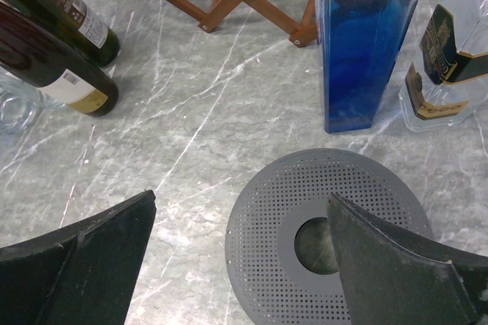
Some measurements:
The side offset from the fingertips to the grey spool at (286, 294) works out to 1.6 inches right.
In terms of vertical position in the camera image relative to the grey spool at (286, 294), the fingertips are further up.
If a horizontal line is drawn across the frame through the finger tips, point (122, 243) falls below it.
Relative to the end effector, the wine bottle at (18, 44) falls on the left.
